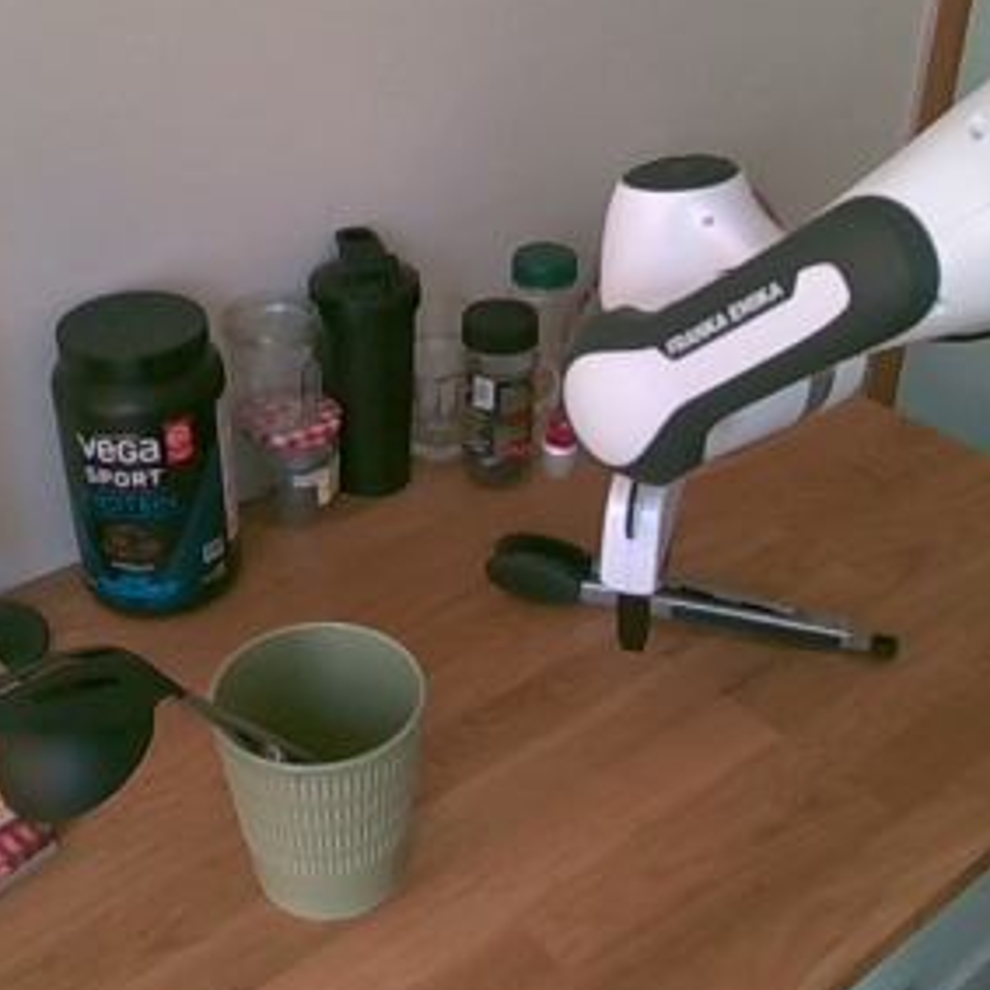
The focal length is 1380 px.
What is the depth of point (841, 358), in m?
0.616
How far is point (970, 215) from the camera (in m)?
0.560
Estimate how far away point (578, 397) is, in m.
0.743
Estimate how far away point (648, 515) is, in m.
0.844
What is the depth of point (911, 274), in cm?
57.1
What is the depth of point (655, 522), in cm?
84.5
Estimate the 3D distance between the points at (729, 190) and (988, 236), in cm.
23.8
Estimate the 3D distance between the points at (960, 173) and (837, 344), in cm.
8.8
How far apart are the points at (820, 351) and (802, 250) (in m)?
0.046
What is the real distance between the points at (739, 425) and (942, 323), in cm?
16.0
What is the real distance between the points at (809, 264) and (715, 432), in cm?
13.5
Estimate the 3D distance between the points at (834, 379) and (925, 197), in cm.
19.9
